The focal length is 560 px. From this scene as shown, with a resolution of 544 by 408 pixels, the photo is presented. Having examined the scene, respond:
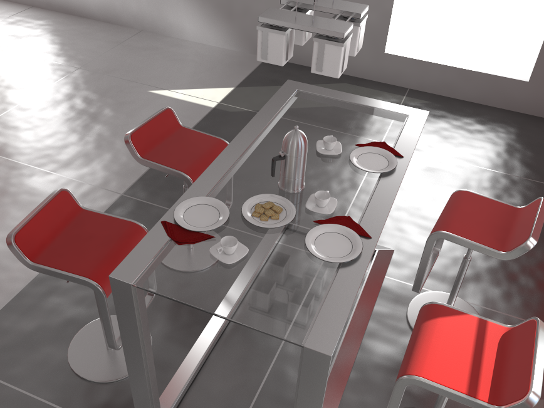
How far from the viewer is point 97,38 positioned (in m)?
5.96

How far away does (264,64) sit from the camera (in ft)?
18.6

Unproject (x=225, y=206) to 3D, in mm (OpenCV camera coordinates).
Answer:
(-184, 10, 2195)

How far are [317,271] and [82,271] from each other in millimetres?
979

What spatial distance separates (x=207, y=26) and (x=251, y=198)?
4.10 m

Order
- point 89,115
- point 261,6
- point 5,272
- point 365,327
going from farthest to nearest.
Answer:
point 261,6 → point 89,115 → point 5,272 → point 365,327

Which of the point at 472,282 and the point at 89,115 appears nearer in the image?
the point at 472,282

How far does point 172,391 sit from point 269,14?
1774mm

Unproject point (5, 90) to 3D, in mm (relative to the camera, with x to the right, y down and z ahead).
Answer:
(-2367, -1009, 4967)

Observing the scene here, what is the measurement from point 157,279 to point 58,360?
1.24m

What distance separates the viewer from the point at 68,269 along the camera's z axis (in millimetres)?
2263

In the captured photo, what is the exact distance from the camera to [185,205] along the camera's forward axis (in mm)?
2197

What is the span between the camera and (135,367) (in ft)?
7.16

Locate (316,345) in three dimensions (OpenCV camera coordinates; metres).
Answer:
(0.14, 0.44, 1.70)

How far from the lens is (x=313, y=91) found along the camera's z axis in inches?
120

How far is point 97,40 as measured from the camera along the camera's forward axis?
593cm

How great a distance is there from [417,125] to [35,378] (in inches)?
89.2

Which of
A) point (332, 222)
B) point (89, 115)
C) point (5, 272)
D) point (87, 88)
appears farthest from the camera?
point (87, 88)

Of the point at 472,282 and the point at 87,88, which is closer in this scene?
the point at 472,282

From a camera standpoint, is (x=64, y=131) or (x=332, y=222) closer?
(x=332, y=222)

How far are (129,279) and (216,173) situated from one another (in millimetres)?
682

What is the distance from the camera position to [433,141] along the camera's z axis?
462cm

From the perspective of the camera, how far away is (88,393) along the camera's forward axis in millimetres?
2644
